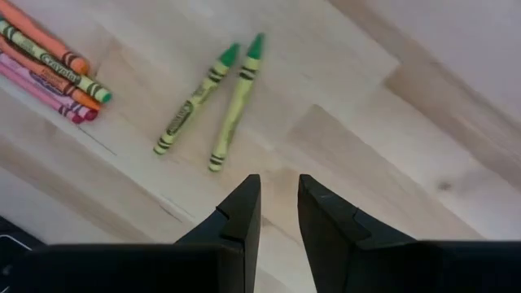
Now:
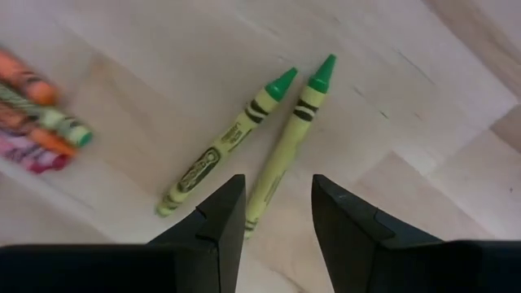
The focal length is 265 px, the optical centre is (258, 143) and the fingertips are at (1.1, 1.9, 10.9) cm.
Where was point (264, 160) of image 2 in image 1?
[223, 109]
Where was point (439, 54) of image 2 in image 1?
[337, 31]
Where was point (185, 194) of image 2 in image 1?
[172, 136]
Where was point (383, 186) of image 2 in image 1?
[312, 132]
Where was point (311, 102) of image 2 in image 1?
[250, 67]
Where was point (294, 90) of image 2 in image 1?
[238, 58]
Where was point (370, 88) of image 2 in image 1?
[292, 55]
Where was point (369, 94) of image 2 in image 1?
[292, 59]
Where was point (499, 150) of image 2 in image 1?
[392, 101]
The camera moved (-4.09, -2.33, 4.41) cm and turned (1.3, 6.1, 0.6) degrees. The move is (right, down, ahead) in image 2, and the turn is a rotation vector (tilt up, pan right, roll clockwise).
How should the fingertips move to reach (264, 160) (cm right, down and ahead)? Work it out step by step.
Match in image 1: (223, 109)
Lens distortion: small
Corrected for the turn = (223, 109) rotated by (-1.3, -6.1, -0.6) degrees = (194, 115)
Disparity in x = 194 - 264 = -70 px
Pixels from centre = 194 - 258 = -64 px
Depth = (focal length * move right - pixels from centre * move ahead) / disparity = (265 * (-4.09) - (-64) * 4.41) / (-70) = (-1083.85 - (-282.24)) / (-70) = -801.61 / (-70) = 11.5 cm
Right of the camera = (x - centre x) * depth / focal length = (264 - 258) * 11.5 / 265 = 0.3 cm
Down from the camera = (y - centre y) * depth / focal length = (160 - 143) * 11.5 / 265 = 0.7 cm
From the fingertips = (right, down, depth) - fingertips = (0.3, 0.7, 11.5) - (1.1, 1.9, 10.9) = (-0.8, -1.2, 0.6) cm
Between the fingers? maybe
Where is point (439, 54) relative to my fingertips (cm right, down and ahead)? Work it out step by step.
Match in image 1: (337, 31)
Lens distortion: small
Corrected for the turn = (337, 31) rotated by (-1.3, -6.1, -0.6) degrees = (305, 40)
Disparity in x = 305 - 439 = -134 px
Pixels from centre = 305 - 258 = 47 px
Depth = (focal length * move right - pixels from centre * move ahead) / disparity = (265 * (-4.09) - 47 * 4.41) / (-134) = (-1083.85 - 207.27) / (-134) = -1291.12 / (-134) = 9.6 cm
Right of the camera = (x - centre x) * depth / focal length = (439 - 258) * 9.6 / 265 = 6.6 cm
Down from the camera = (y - centre y) * depth / focal length = (54 - 143) * 9.6 / 265 = -3.2 cm
From the fingertips = (right, down, depth) - fingertips = (6.6, -3.2, 9.6) - (1.1, 1.9, 10.9) = (5.5, -5.1, -1.3) cm
Between the fingers? no
